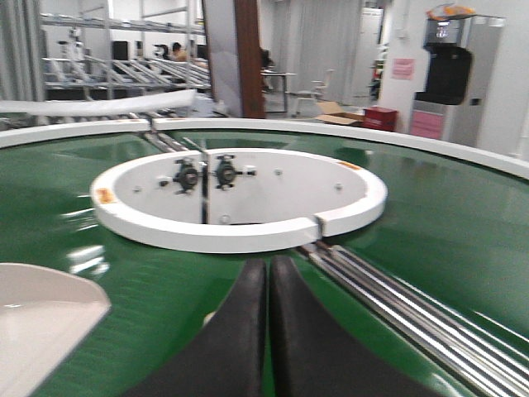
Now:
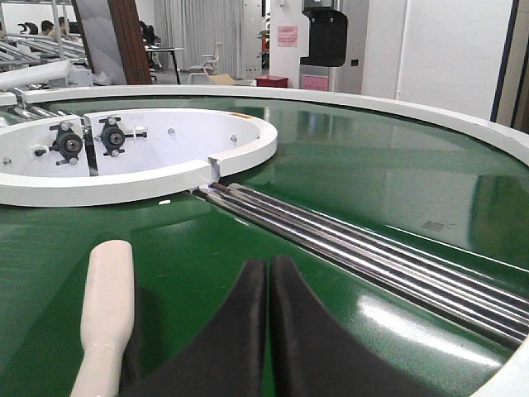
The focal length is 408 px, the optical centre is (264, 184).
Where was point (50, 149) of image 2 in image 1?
[173, 180]
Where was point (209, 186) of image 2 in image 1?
[312, 243]
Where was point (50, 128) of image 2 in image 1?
[175, 162]
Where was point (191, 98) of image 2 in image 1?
[299, 135]
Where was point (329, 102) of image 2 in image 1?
[445, 153]
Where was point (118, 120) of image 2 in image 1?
[233, 157]
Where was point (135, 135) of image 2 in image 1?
[246, 172]
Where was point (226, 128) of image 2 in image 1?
[332, 176]
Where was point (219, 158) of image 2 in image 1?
[326, 218]
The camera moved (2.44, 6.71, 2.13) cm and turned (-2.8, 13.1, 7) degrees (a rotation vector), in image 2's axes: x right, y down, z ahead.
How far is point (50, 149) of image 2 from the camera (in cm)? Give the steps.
Same point in image 1: (173, 180)
Lens distortion: small
With the camera's turn undone = (173, 180) rotated by (2.8, -13.1, -7) degrees = (67, 177)
Parallax in y = 177 - 149 = 28 px
Pixels from centre = 177 - 184 = -7 px
Depth = (focal length * move down - pixels from centre * move ahead) / parallax = (408 * 6.71 - (-7) * 2.13) / 28 = (2737.68 - (-14.91)) / 28 = 2752.59 / 28 = 98.3 cm
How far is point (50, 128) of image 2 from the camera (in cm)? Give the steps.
Same point in image 1: (175, 162)
Lens distortion: small
With the camera's turn undone = (175, 162) rotated by (2.8, -13.1, -7) degrees = (66, 157)
Parallax in y = 157 - 128 = 29 px
Pixels from centre = 157 - 184 = -27 px
Depth = (focal length * move down - pixels from centre * move ahead) / parallax = (408 * 6.71 - (-27) * 2.13) / 29 = (2737.68 - (-57.51)) / 29 = 2795.19 / 29 = 96.4 cm
